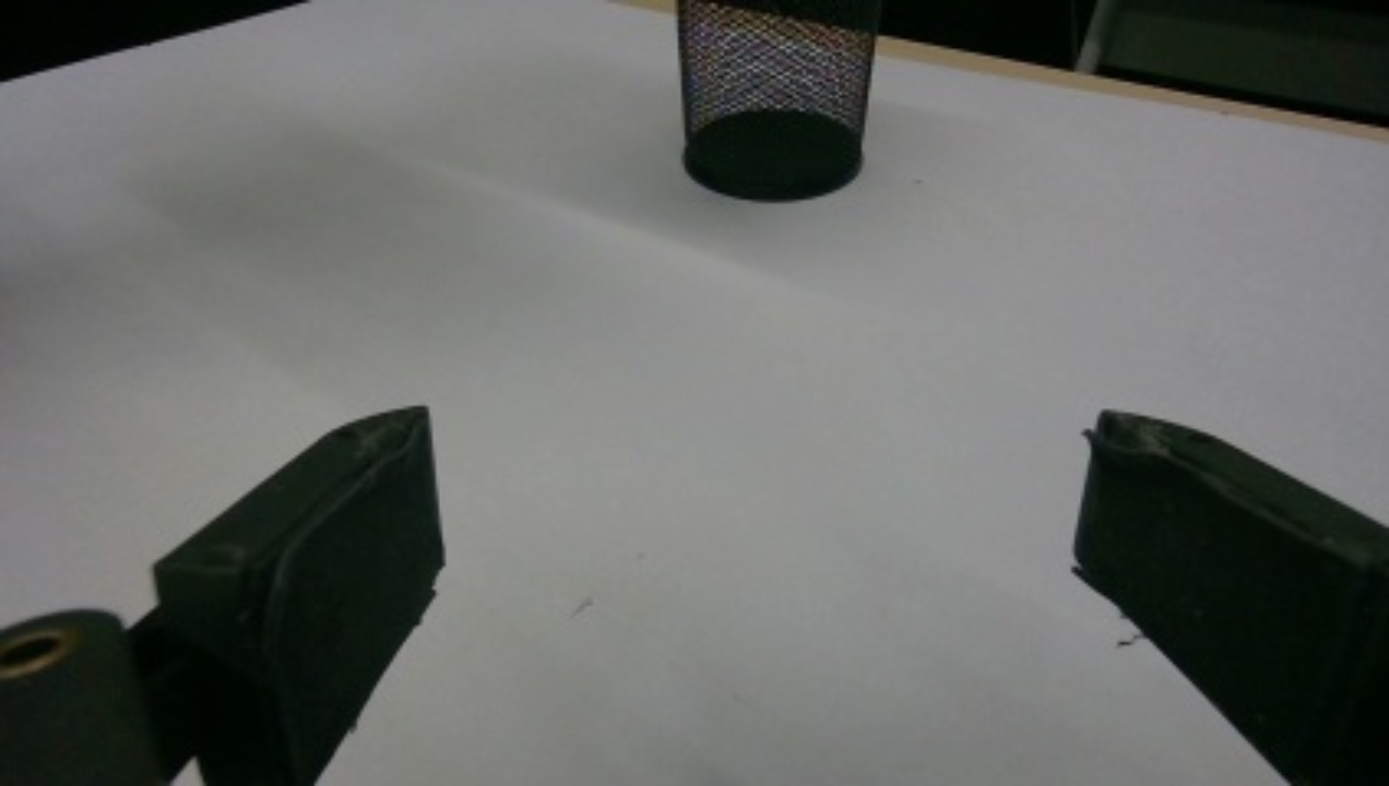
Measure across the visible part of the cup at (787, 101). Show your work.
Physical size ≈ 7.6 cm
Opposite edges: (683, 101), (866, 101)
Size in pixels = 866 − 683 = 183 px
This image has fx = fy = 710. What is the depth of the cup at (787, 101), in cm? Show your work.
Distance = focal length × physical size / size in pixels = 710 × 7.6 / 183 = 29.5 cm
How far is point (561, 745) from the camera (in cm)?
14.5
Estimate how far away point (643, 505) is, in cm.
18.9
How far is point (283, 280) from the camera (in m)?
0.272
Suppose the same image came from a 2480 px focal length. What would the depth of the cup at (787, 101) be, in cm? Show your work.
Distance = focal length × physical size / size in pixels = 2480 × 7.6 / 183 = 103.0 cm
